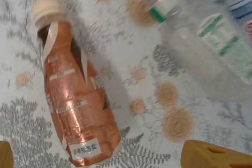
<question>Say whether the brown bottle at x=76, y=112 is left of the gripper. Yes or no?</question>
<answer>yes</answer>
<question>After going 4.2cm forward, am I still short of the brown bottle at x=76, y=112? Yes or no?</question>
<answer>yes</answer>
